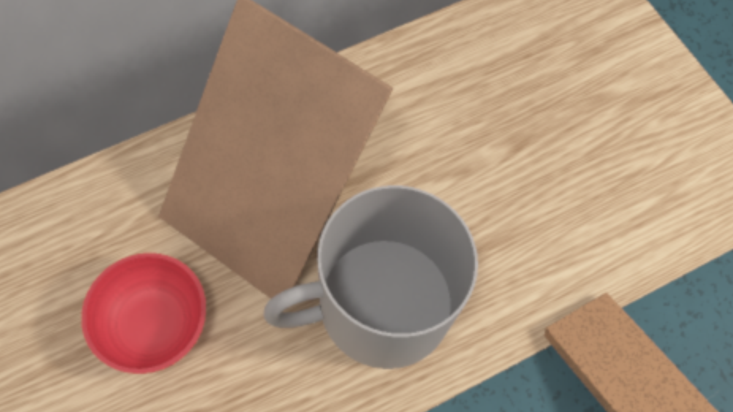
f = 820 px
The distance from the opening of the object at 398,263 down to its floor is 0.086 metres.
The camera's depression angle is 66 deg.
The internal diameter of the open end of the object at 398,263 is 0.091 metres.
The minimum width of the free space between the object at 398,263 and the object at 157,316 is 0.042 metres.
